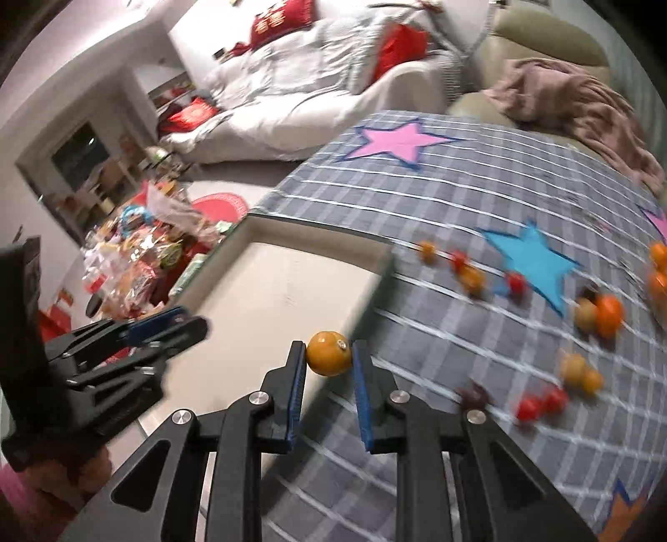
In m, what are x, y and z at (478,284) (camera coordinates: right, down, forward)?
(0.133, 0.000, 0.198)

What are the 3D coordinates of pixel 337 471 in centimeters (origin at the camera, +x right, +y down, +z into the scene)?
(0.8, 14.0, 15.6)

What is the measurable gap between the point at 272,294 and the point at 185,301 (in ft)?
0.370

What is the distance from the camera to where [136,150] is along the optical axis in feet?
11.084

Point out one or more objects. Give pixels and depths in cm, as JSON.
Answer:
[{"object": "pink star", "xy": [394, 140], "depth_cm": 41.3}, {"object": "blue star", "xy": [534, 259], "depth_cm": 20.3}, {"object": "small orange fruit", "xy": [329, 353], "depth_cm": 11.3}]

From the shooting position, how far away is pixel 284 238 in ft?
1.045

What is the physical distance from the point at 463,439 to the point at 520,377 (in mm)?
151

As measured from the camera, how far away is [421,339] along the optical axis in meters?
0.200

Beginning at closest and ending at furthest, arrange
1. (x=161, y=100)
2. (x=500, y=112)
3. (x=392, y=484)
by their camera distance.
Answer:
1. (x=392, y=484)
2. (x=500, y=112)
3. (x=161, y=100)

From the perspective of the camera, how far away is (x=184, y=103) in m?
1.856

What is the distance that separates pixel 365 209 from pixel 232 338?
8.68 inches

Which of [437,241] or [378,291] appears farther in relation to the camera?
[437,241]

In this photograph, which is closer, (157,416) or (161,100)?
(157,416)

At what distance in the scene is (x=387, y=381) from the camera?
0.088m

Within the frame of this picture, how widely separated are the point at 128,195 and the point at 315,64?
389.6cm

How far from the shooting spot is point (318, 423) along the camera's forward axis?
18.3 cm

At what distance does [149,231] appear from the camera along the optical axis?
2.100 ft

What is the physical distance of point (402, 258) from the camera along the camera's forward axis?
254mm
